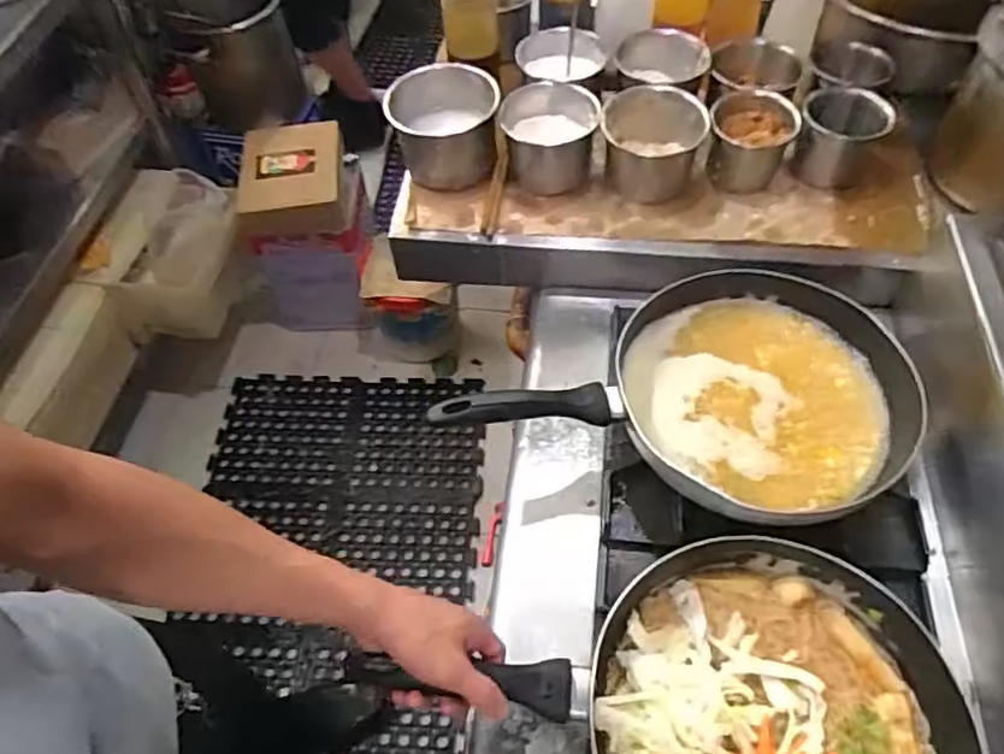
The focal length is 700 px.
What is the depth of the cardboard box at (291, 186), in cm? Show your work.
Edges: (294, 124), (293, 235)
Real size ≈ 23.8 cm
Size in pixels = √((294 - 293)² + (235 - 124)²) = 111 px
Depth = focal length × real size / size in pixels = 700 × 23.8 / 111 = 150.1 cm
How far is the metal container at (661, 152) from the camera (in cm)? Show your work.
Edges: (655, 84), (655, 204)
Real size ≈ 14.6 cm
Size in pixels = 204 - 84 = 120 px
Depth = focal length × real size / size in pixels = 700 × 14.6 / 120 = 85.2 cm
